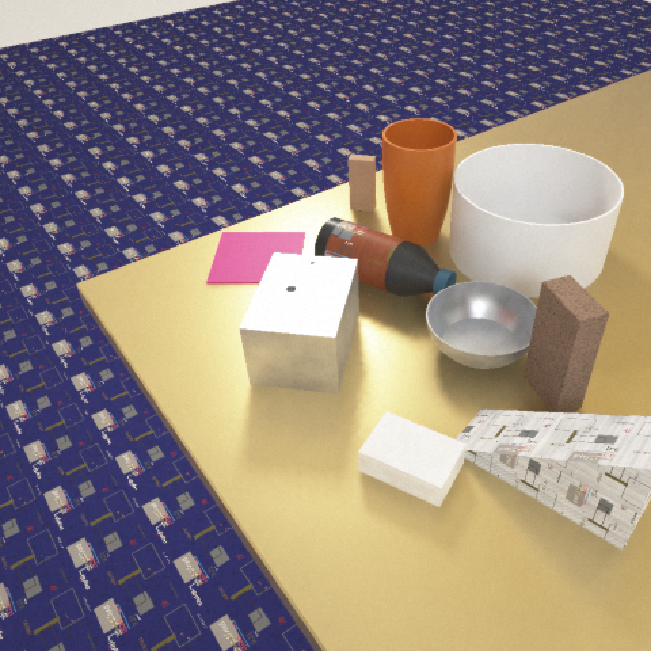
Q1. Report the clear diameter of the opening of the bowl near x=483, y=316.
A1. About 11 centimetres.

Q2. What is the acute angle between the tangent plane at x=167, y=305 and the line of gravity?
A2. About 90°.

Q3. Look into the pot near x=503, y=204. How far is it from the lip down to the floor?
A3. About 9 centimetres.

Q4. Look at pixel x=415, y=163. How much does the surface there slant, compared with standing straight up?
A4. About 0°.

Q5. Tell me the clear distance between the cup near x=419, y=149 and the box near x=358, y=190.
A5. About 3 centimetres.

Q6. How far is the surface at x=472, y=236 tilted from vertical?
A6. About 1°.

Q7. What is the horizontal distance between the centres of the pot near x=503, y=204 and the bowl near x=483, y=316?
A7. About 18 centimetres.

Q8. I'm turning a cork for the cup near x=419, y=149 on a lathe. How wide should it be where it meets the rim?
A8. About 8 centimetres.

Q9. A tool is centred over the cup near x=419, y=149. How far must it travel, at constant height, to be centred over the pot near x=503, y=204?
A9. About 14 centimetres.

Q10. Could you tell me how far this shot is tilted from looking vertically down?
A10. About 49°.

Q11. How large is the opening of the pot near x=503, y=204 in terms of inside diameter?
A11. About 18 centimetres.

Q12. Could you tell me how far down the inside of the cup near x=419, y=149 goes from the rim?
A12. About 13 centimetres.

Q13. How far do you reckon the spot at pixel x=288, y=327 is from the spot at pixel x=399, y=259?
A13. About 16 centimetres.

